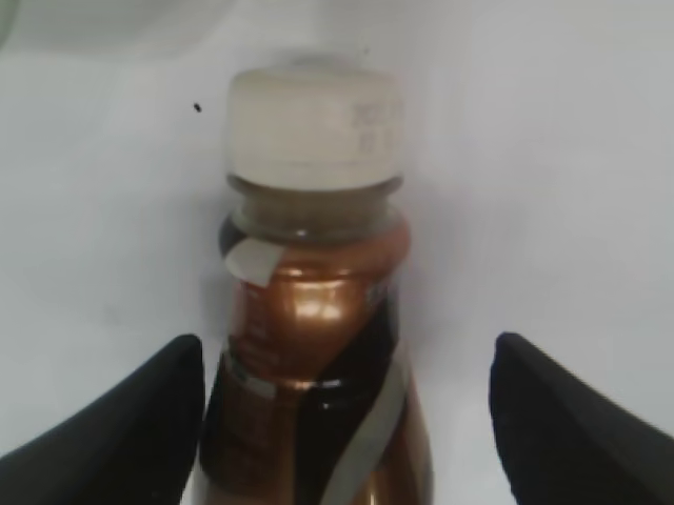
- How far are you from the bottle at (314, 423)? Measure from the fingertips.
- Approximately 0.025 m.
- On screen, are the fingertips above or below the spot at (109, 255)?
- Below.
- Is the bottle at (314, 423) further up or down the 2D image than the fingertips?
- Down.
